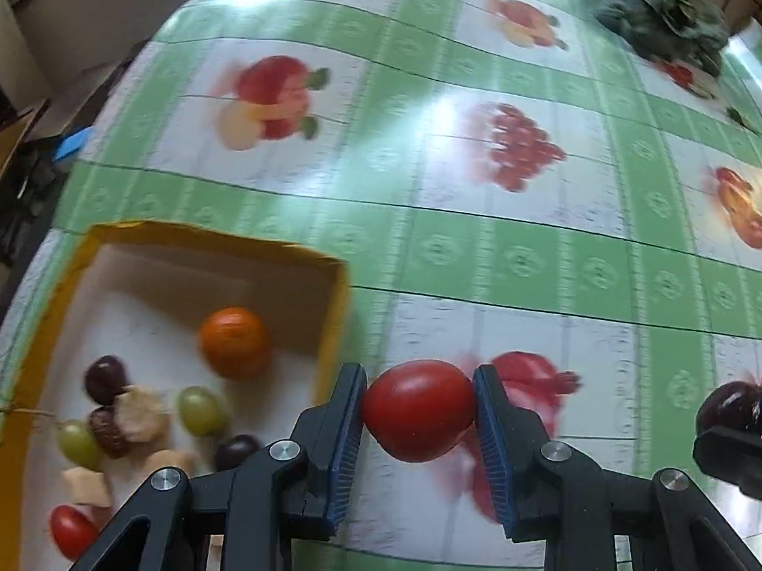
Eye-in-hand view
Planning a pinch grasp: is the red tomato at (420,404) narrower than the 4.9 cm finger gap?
Yes
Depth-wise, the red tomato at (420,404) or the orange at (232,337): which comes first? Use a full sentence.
For the red tomato at (420,404) versus the orange at (232,337), closer to the camera is the red tomato.
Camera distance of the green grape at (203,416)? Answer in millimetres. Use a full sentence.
The estimated depth of the green grape at (203,416) from the camera is 165 mm.
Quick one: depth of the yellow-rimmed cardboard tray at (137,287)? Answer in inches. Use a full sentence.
The distance from the camera to the yellow-rimmed cardboard tray at (137,287) is 8.3 in.
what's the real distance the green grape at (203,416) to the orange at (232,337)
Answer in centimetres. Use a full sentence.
As the crow flies, the green grape at (203,416) to the orange at (232,337) is 4.2 cm.
